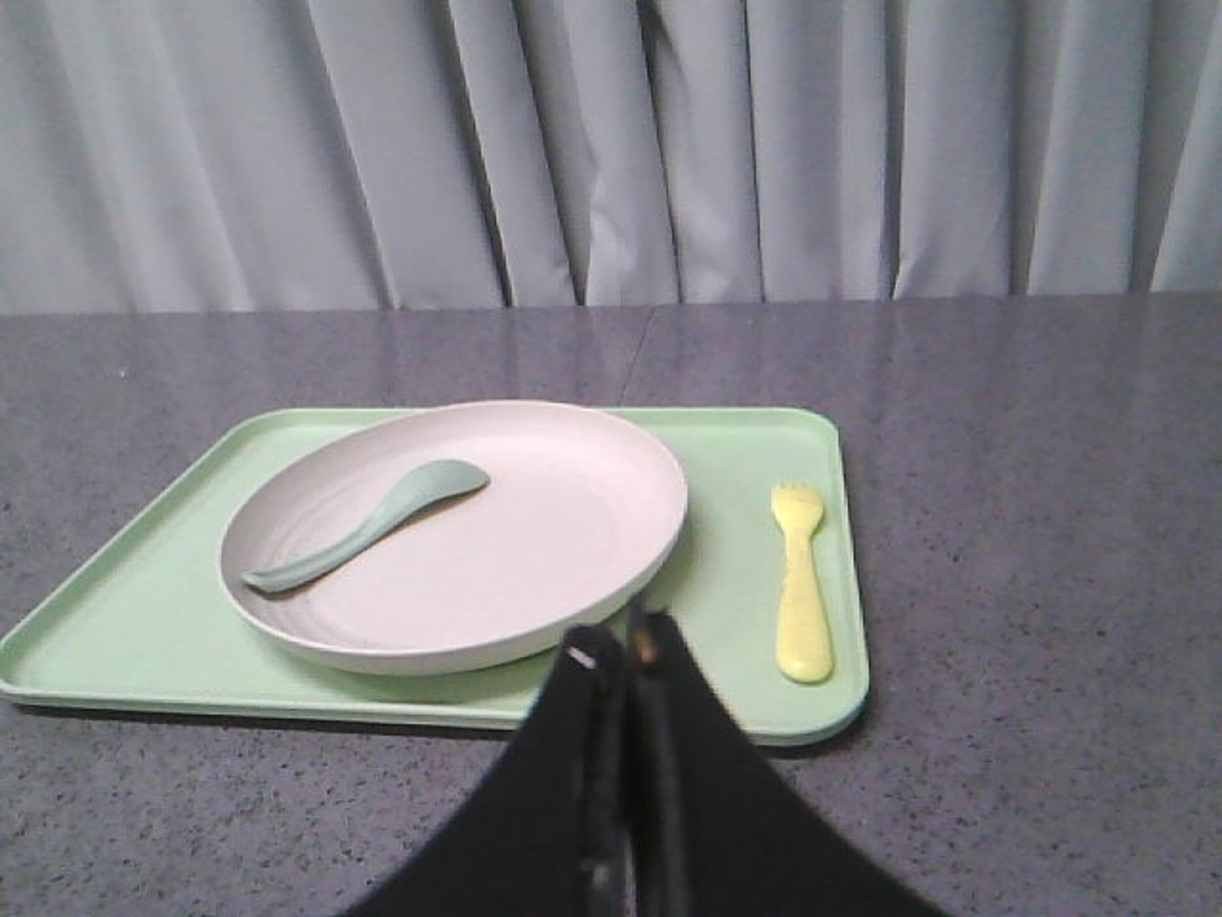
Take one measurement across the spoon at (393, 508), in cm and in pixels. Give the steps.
True span: about 13.7 cm
Opposite edges: (250, 589), (472, 465)
Span in the image = sqrt((472 - 250)^2 + (589 - 465)^2) = 254 px
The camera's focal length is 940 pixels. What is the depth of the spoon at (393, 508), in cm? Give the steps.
Depth = focal length * true span / span in the image = 940 * 13.7 / 254 = 50.7 cm
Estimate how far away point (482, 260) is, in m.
0.802
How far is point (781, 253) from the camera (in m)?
0.763
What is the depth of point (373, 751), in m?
0.364
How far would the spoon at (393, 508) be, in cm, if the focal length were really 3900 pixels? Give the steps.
Depth = focal length * true span / span in the image = 3900 * 13.7 / 254 = 210.4 cm
